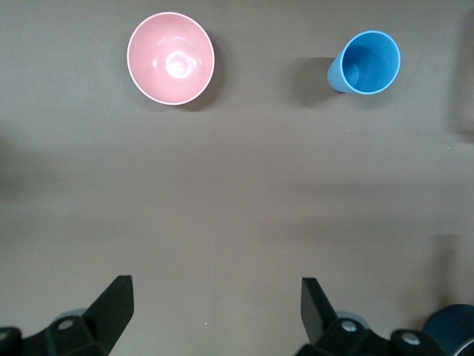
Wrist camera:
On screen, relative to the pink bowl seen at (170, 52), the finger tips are lower.
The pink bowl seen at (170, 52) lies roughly 42.3 centimeters from the fingertips.
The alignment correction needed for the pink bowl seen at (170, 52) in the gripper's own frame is 9.9 centimeters left and 23.2 centimeters up.
